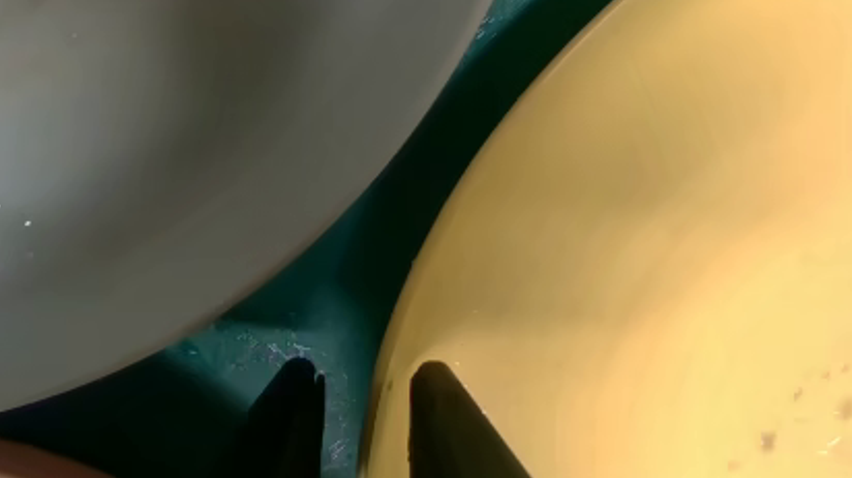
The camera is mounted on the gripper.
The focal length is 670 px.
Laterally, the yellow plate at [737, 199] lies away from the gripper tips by 2 inches to the right.
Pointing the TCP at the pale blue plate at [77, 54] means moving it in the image up.
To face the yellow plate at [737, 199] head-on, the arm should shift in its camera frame up.
